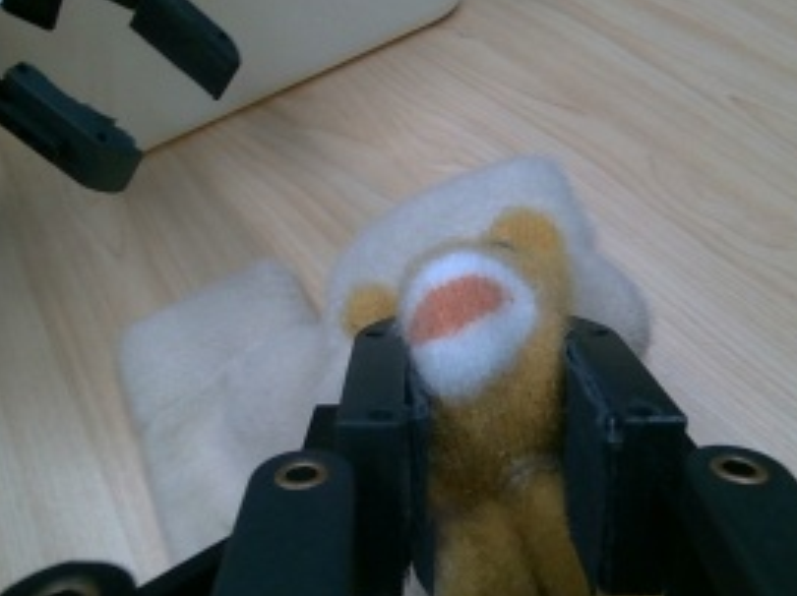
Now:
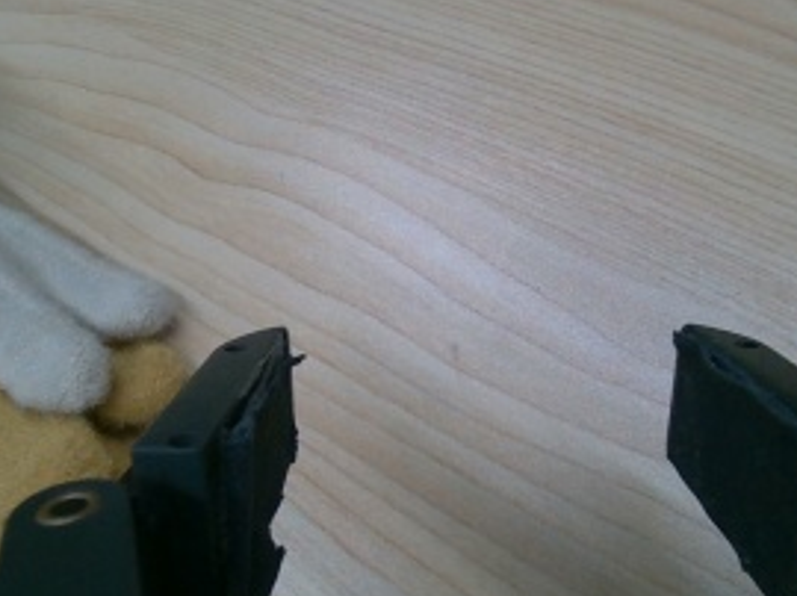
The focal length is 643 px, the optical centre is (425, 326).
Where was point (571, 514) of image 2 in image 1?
out of view
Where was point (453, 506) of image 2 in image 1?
out of view
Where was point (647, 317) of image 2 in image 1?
out of view
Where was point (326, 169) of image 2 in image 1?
hidden
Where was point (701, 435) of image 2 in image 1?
on the gripper
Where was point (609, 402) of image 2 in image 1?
out of view
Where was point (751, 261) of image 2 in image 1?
out of view
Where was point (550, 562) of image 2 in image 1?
out of view
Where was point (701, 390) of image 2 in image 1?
on the gripper
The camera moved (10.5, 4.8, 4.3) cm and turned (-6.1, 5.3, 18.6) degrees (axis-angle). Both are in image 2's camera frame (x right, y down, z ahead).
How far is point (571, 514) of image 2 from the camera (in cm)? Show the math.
Same point in image 1: out of view, so can't triangulate
Depth by eye ≈ 12.8 cm
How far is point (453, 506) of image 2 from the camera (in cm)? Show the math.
Same point in image 1: out of view, so can't triangulate
Depth by eye ≈ 13.2 cm
